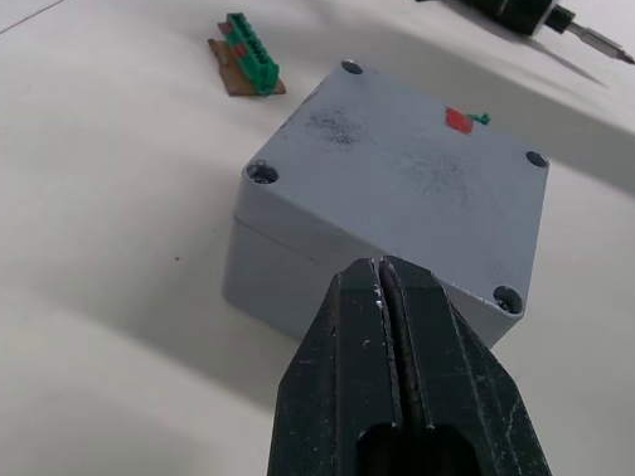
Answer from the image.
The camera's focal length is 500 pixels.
Query: Camera-to-spot at pixel (222, 58) range, in millimetres?
Result: around 226 millimetres
Query: Could you work out the distance between the lid at pixel (407, 165) and the spot at pixel (222, 58), in millimetres?
Result: around 129 millimetres
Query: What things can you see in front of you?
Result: A grey box with a lid, a green connector-like piece on a brown scrap, and part of a screwdriver-like tool on a pale surface.
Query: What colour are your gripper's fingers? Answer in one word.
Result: Black
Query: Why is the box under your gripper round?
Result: It isn't round; it's rectangular.
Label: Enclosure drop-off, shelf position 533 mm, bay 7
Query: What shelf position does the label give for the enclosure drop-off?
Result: 533 mm
Query: Check if the lid at pixel (407, 165) is closer to camera than the spot at pixel (203, 121).
Result: yes
